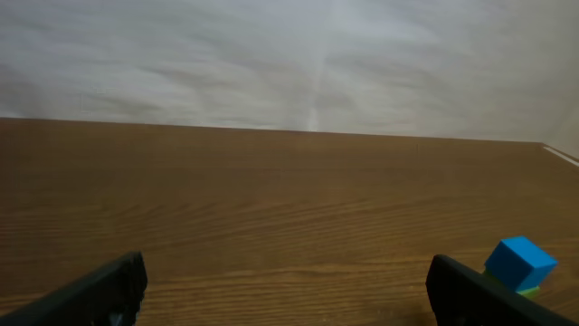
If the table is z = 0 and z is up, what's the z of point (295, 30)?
211 mm
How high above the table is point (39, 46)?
131 mm
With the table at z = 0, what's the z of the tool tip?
182 mm
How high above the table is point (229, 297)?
0 mm
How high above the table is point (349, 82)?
122 mm
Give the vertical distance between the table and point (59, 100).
38 mm
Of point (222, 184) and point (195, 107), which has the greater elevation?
Point (195, 107)
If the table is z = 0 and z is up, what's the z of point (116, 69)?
105 mm
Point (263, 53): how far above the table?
162 mm
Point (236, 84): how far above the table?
94 mm
